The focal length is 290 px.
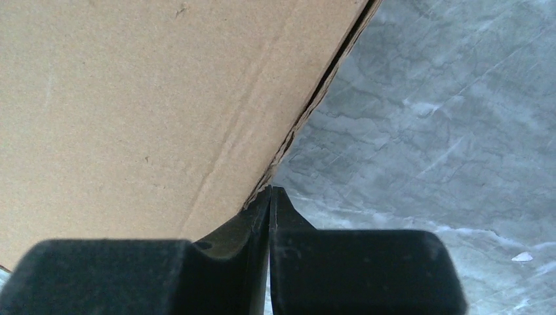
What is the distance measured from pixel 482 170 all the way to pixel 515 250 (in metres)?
0.06

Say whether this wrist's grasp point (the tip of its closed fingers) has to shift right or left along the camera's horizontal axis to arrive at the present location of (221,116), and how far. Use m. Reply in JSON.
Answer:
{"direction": "left", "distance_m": 0.021}

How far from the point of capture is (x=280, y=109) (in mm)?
122

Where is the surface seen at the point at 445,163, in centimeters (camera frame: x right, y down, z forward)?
(8.5, 0.4, 14.7)

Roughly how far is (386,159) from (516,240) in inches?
3.49

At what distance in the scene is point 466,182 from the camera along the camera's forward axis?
0.490ft

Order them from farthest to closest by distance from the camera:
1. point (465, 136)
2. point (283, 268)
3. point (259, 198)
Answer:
point (465, 136)
point (259, 198)
point (283, 268)

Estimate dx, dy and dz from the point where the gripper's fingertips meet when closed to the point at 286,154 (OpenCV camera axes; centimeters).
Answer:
(0.8, -2.0, 1.0)

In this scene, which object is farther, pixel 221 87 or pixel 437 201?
pixel 437 201

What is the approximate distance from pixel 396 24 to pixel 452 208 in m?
0.10

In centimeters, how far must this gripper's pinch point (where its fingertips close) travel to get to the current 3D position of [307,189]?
2.6

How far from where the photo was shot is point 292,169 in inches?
6.40

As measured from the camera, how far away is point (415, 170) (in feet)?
0.50

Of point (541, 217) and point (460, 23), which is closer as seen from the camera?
point (460, 23)

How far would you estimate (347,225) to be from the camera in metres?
0.17

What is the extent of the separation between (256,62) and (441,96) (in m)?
0.09

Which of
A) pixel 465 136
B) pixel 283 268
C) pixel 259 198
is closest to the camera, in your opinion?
pixel 283 268

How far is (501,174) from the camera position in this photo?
14.5cm

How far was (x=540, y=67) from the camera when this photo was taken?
12.5 centimetres

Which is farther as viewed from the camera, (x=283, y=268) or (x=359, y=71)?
(x=359, y=71)

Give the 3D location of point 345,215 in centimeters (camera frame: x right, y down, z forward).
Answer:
(3.7, 3.5, 16.9)

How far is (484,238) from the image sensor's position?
16.0 cm

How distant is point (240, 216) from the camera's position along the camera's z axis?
0.10 meters

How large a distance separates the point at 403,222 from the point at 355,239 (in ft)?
0.48

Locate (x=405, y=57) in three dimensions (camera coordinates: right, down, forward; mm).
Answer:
(57, -46, 131)

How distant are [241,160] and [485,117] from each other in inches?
4.68

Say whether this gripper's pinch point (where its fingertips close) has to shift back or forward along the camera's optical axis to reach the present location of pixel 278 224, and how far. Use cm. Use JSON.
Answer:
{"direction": "back", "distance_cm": 6.0}
